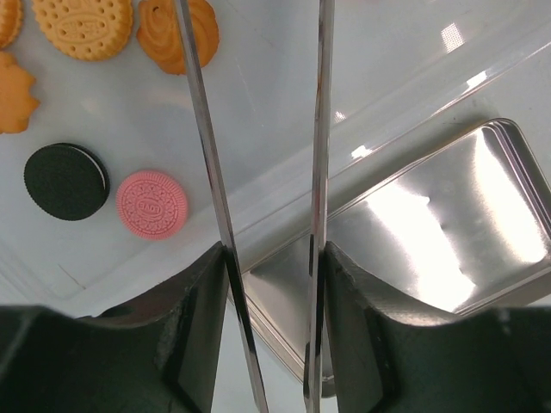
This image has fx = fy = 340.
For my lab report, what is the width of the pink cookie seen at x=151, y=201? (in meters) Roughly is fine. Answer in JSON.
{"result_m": 0.04}

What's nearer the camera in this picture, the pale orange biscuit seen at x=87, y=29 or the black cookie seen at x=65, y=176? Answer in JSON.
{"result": "pale orange biscuit"}

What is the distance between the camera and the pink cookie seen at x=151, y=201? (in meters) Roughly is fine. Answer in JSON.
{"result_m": 0.20}

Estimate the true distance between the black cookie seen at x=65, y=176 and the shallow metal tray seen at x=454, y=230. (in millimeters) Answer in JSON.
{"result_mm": 235}

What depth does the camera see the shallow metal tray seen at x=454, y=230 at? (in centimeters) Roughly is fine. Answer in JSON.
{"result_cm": 21}

